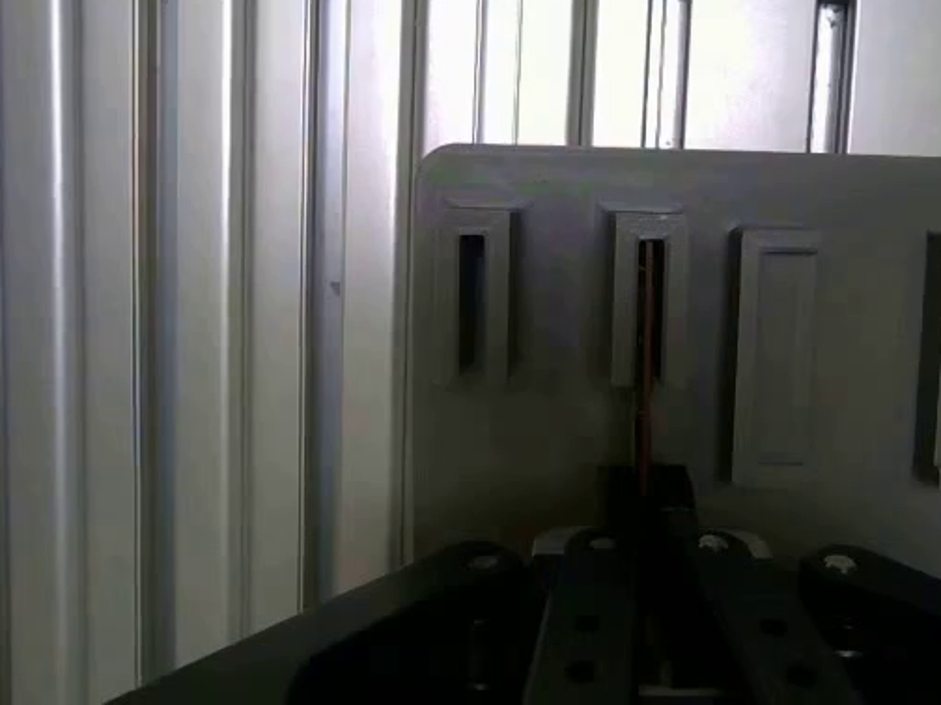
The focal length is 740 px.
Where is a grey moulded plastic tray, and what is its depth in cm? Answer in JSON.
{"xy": [880, 383], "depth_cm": 17.0}
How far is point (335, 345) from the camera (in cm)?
17.7
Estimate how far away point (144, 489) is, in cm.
17.7
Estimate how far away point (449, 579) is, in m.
0.10
